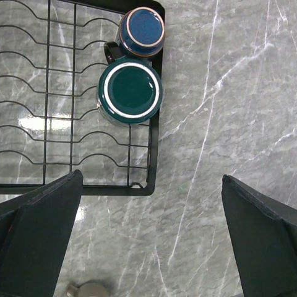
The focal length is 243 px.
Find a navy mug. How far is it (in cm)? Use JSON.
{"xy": [141, 31], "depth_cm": 30.9}
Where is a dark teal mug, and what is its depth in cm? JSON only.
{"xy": [130, 91], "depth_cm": 30.3}
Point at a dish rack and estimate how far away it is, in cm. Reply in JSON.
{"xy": [153, 154], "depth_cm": 38.1}
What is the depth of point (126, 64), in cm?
29.8
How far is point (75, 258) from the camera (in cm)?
40.5
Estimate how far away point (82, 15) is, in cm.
38.4
